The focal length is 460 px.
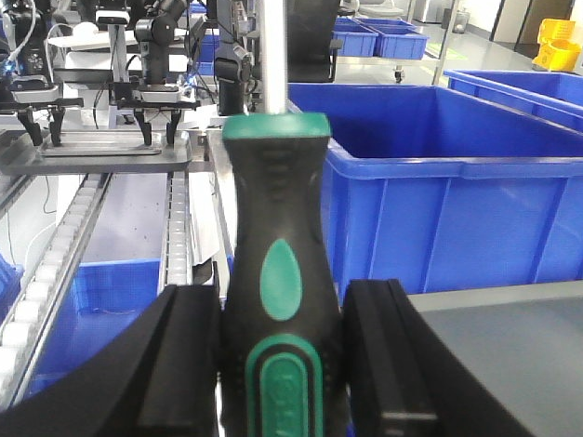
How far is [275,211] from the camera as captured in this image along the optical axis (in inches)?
4.05

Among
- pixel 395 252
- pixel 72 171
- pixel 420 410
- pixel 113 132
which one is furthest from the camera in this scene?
pixel 113 132

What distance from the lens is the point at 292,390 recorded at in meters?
0.096

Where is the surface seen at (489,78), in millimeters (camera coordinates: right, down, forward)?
(480, -340, 1117)

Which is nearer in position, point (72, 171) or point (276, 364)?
point (276, 364)

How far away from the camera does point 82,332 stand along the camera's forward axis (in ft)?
3.928

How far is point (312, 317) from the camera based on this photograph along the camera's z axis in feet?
0.324

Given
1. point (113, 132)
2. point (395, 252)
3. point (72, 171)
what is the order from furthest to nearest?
point (113, 132) → point (72, 171) → point (395, 252)

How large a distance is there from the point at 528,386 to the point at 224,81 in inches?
39.18

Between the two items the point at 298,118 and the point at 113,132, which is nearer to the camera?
the point at 298,118

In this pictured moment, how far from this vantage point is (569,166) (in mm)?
458

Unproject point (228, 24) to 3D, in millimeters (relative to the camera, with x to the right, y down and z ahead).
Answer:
(-155, -478, 1113)

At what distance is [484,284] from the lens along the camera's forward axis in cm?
52.1

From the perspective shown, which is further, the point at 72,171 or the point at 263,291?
the point at 72,171

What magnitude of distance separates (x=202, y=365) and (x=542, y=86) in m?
1.323

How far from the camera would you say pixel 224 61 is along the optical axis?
3.811 feet

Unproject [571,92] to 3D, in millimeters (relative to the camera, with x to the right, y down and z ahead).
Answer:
(697, -315, 1153)

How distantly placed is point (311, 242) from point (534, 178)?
42.4 cm

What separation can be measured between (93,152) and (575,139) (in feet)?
2.608

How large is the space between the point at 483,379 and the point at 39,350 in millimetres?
406

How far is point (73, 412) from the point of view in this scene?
65 mm

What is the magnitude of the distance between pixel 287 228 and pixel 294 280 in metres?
0.012

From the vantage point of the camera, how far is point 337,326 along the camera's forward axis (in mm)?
102
